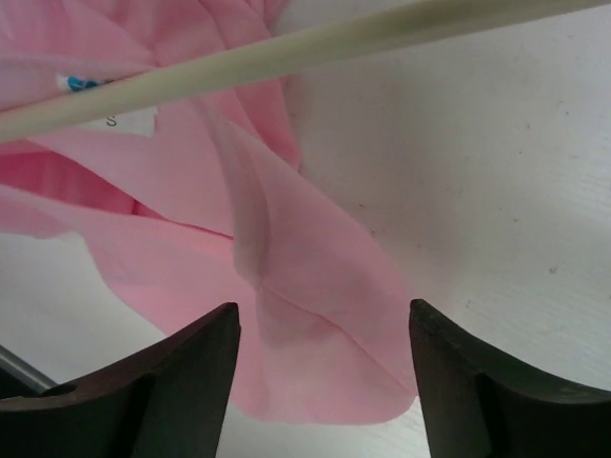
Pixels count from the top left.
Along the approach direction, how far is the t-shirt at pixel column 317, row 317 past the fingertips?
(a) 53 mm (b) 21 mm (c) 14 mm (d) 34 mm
a
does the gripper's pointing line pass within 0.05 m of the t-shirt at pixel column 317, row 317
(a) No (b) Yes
a
